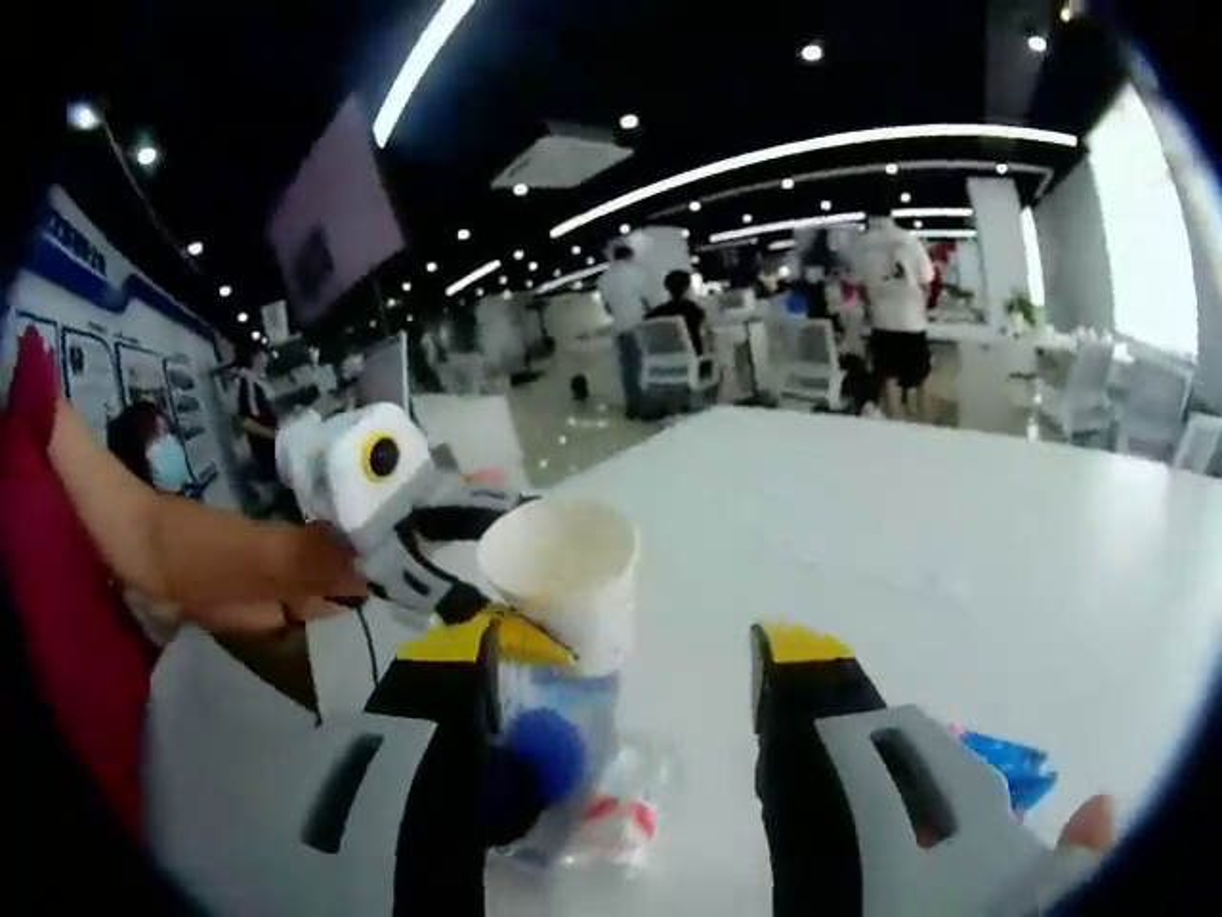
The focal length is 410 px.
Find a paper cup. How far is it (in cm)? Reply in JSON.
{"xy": [558, 558], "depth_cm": 18.0}
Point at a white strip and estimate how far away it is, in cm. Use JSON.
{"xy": [770, 153], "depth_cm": 301.4}
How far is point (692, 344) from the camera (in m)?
2.917
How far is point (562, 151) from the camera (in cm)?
254.3
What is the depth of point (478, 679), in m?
0.075
